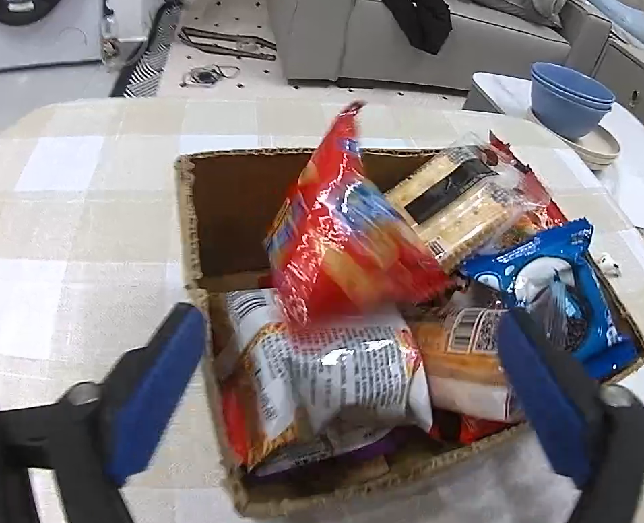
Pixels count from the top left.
[request] Camera-to-point at 565,276 range? Reply in plain English.
[reply] 0.14 meters or so.
[request] Which sits further from the lens, the blue cookie pack at 558,293 or the point at 300,85? Reply in plain English.
[reply] My answer is the point at 300,85.
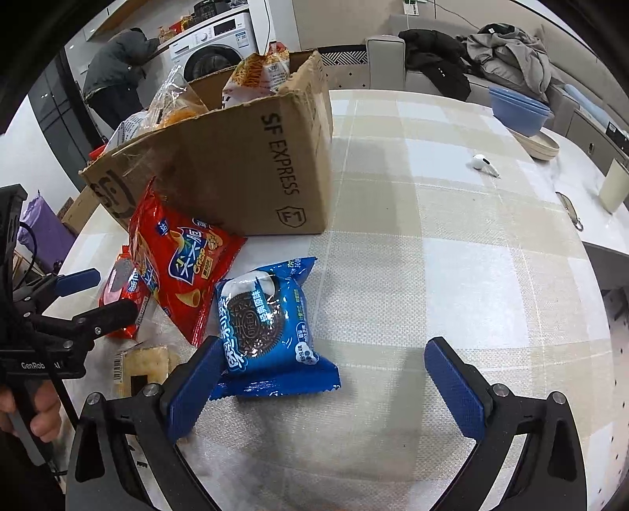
[request] Camera-to-point at 363,468 range? Reply in plain English.
[reply] 0.10 meters or so.
[request] Which sits further from the lens, the point at 204,315 or the blue pack at 265,326? Reply in plain English.
[reply] My answer is the point at 204,315.
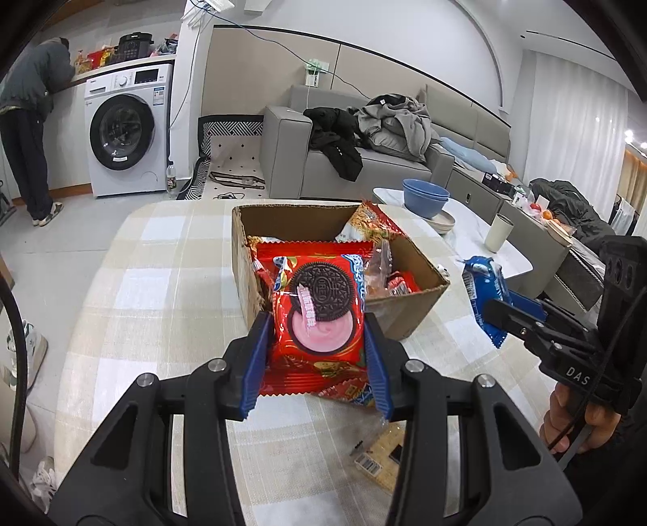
[request] Camera-to-orange bag at 365,220 range? Reply in plain English.
[reply] 0.39 meters or so.
[request] Which sits further from the lens, the point at 506,212 or the point at 237,169? Reply in plain English.
[reply] My answer is the point at 237,169.
